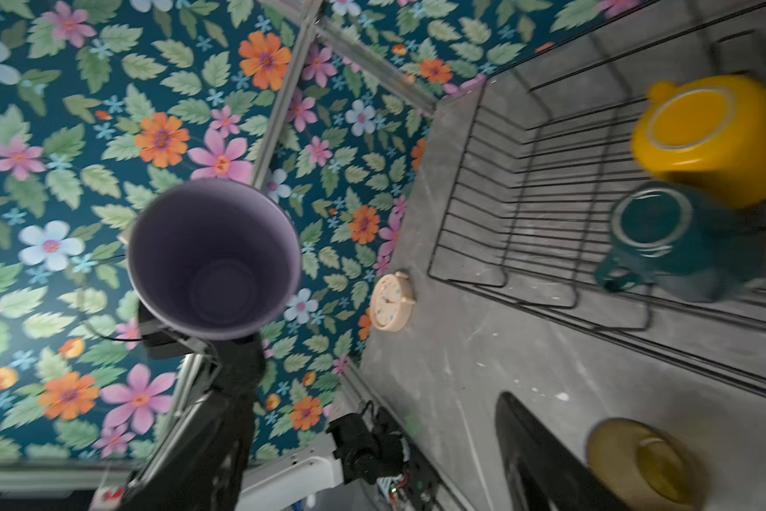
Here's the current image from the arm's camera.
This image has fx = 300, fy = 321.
Checking alignment with the yellow mug located at <703, 130>: does the arm go left or right? Right
What's the distance from my viewpoint to the yellow mug located at <703, 130>? (in centimetres) Round it. Say it as you would aloud. Twenty-three centimetres
how much do we shift the wrist sideways to center the fingers on the dark-green mug located at <683, 244>
(in centimetres) Round it. Say it as you would aloud. Right: twenty-three centimetres
Using the camera on my hand, how far up or down is the yellow mug located at <703, 130> from where I point? (in centimetres) Round it. Say it as you would aloud. Up: five centimetres
i need the depth for the dark-green mug located at <683, 244>
(in centimetres) Round it. Say it as you would aloud. Twenty-two centimetres
